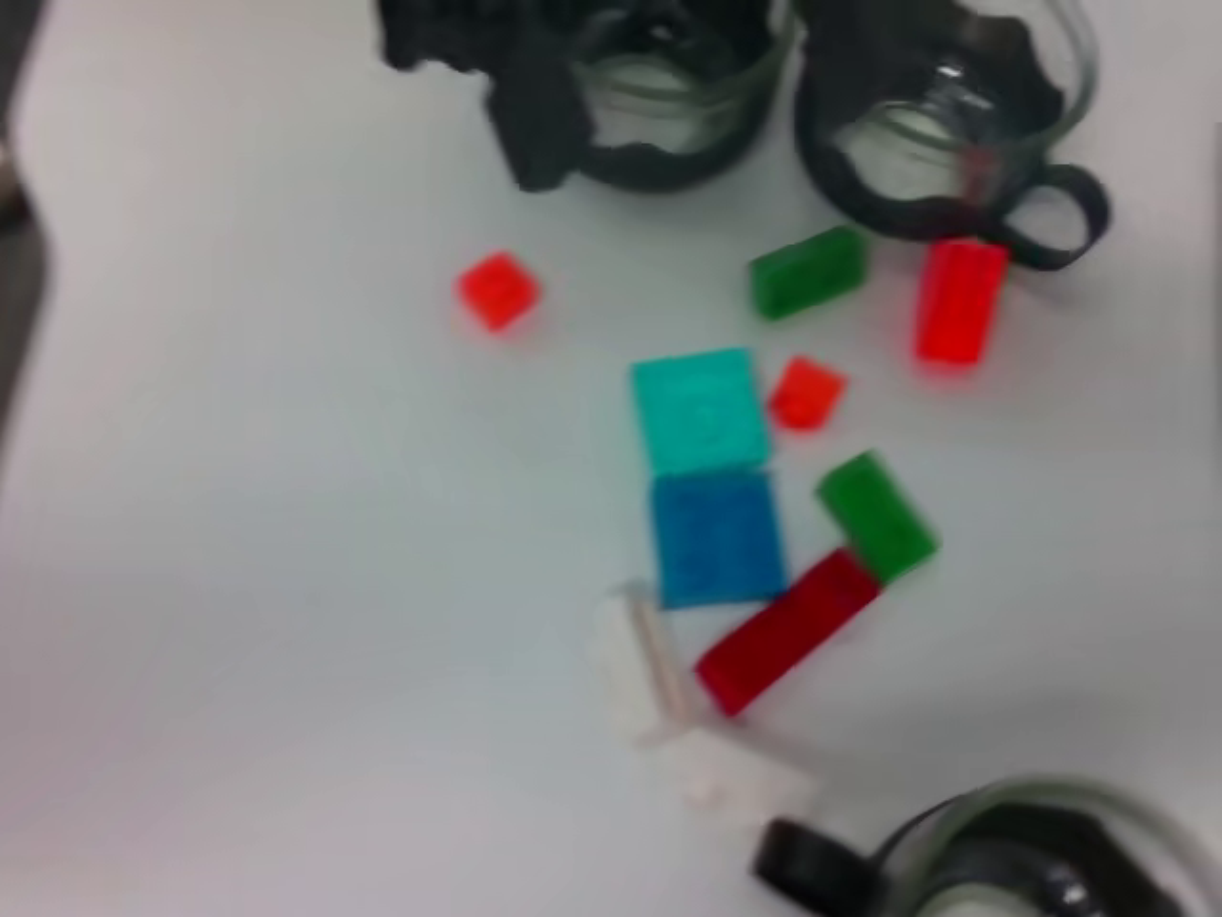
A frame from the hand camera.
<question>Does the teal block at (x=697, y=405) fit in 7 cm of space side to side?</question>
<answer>Yes</answer>
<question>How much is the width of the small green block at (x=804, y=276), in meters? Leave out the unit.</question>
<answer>0.02</answer>
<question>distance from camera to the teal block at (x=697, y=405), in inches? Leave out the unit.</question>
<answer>12</answer>
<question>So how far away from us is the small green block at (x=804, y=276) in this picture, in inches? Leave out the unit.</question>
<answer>13</answer>
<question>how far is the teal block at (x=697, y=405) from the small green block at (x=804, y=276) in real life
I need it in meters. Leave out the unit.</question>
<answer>0.06</answer>
